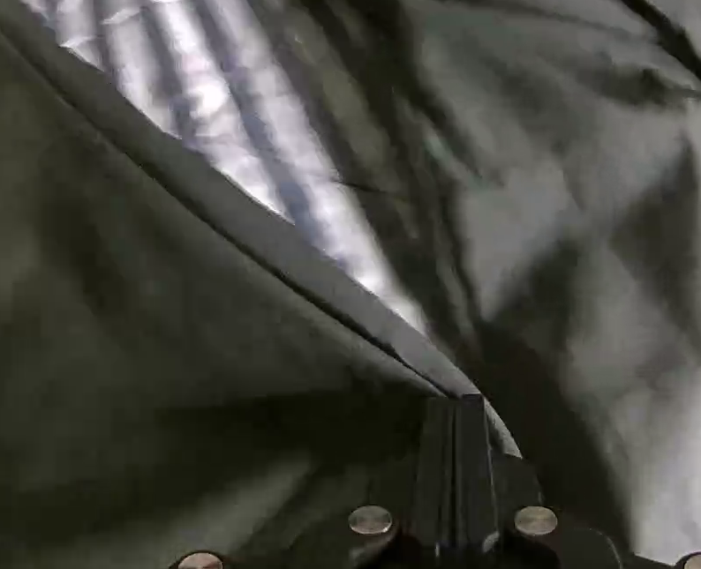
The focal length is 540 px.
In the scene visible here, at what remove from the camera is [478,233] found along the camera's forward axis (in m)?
0.14

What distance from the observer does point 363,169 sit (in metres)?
0.16

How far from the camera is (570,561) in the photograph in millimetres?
65

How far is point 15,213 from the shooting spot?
14.6 cm

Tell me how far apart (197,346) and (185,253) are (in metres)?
0.03

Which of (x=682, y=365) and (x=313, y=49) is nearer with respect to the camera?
(x=682, y=365)

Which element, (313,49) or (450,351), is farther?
(313,49)

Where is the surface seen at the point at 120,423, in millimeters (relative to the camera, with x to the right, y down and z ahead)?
(-59, 35, 126)

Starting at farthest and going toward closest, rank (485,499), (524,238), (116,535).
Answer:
1. (524,238)
2. (116,535)
3. (485,499)

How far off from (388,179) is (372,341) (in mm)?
53

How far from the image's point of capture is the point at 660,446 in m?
0.11

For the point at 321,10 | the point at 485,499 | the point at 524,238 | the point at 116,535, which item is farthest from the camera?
the point at 321,10

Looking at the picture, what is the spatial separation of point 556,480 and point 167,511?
92mm

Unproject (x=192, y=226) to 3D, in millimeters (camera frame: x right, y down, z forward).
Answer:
(-43, -15, 142)

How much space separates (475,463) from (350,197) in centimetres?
8.9

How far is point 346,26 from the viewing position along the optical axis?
0.19 meters

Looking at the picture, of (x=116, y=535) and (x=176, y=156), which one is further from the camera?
(x=176, y=156)

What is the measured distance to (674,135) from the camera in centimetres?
15.7

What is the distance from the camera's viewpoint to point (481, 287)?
140mm

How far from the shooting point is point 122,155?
15.0 centimetres

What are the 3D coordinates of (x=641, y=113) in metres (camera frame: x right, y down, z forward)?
(0.097, -0.059, 0.159)

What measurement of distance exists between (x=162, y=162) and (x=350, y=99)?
6.5 cm

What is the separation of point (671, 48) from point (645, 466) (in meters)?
0.17
